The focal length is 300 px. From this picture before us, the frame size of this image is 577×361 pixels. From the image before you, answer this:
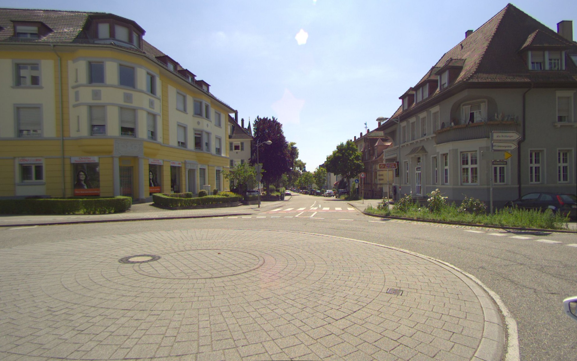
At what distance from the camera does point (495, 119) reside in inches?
750

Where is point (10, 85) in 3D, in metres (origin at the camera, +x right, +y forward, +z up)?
(-19.60, 20.67, 6.52)

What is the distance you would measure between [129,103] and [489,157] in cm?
2287

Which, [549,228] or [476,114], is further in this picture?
[476,114]

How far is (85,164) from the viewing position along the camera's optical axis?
26.2m

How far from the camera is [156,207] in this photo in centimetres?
1877

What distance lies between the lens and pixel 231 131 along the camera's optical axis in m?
52.2

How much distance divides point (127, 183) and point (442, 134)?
2369cm

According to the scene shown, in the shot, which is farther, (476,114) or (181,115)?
(181,115)

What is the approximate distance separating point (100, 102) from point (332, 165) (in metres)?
32.4

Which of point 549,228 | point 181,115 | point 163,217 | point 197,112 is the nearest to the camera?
point 549,228

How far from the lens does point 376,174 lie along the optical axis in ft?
140

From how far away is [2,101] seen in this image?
67.9 feet

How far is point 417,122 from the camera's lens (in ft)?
87.5

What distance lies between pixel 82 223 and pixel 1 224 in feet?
9.82

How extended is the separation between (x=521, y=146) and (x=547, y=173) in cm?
258

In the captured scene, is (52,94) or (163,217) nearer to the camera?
(163,217)

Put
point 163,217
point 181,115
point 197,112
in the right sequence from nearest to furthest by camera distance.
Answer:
1. point 163,217
2. point 181,115
3. point 197,112

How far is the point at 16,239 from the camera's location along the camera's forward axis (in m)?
8.16

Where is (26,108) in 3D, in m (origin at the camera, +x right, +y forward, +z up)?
(-18.79, 21.05, 5.05)

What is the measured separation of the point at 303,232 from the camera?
10.0m

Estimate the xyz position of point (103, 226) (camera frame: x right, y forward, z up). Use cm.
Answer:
(-714, 1127, -160)

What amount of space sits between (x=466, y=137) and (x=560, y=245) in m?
13.3
